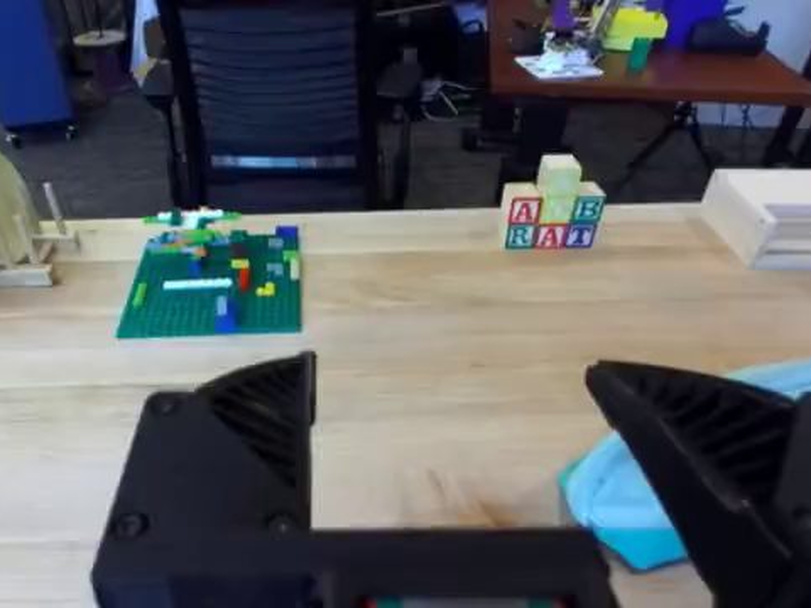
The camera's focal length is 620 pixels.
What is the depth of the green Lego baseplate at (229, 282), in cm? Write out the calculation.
Physical size ≈ 16.1 cm
Edge pixels: (132, 286), (299, 280)
Size in pixels = sqrt((299 - 132)^2 + (286 - 280)^2) = 167 px
Depth = focal length * physical size / size in pixels = 620 * 16.1 / 167 = 59.8 cm
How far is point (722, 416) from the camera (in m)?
0.14
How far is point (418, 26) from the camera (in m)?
2.96
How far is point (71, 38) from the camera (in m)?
3.23
